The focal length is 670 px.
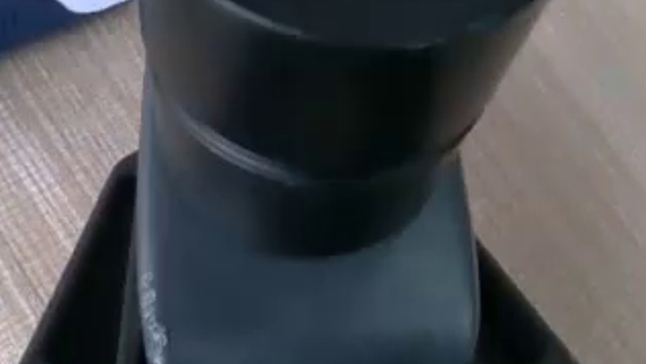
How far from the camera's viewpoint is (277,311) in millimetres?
73

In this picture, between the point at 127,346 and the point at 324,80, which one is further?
the point at 127,346

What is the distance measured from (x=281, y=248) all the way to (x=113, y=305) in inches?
1.19

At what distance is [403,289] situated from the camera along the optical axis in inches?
3.02

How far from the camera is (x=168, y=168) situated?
0.236 feet

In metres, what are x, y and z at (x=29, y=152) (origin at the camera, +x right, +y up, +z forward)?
(-0.090, 0.009, 0.191)

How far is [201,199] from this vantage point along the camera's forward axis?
7.0 centimetres

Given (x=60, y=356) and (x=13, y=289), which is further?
(x=13, y=289)

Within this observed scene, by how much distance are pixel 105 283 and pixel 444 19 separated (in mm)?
62

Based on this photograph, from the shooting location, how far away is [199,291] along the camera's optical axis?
0.237 ft

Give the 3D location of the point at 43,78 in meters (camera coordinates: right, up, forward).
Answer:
(-0.089, 0.033, 0.200)

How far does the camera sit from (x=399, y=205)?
7.0 centimetres

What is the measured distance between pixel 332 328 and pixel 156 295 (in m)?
0.020

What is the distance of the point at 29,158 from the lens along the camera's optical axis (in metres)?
0.190

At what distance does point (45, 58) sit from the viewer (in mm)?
202

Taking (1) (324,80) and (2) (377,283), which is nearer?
(1) (324,80)

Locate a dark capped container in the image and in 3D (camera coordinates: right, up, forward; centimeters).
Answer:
(340, 146), at (0.1, 0.3, 5.6)
